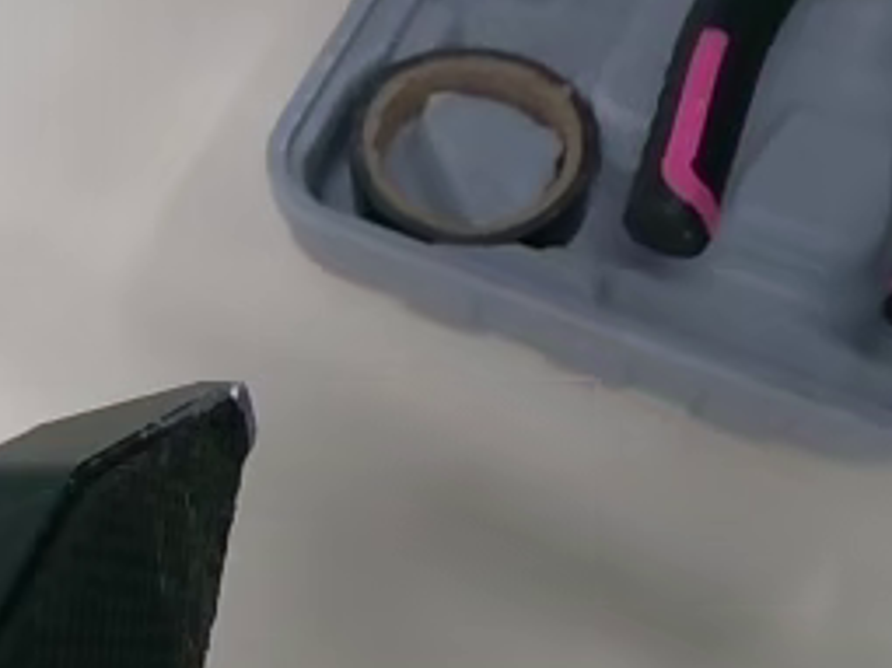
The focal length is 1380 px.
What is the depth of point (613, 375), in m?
0.221
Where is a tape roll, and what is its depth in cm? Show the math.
Location: (498, 78)
Edge pixels: (351, 148), (599, 148)
Size in the image = 599 − 351 = 248 px
Actual size ≈ 4.2 cm
Distance = focal length × actual size ÷ size in the image = 1380 × 4.2 ÷ 248 = 23.4 cm
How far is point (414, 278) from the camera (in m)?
0.219
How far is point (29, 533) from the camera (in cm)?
6.9
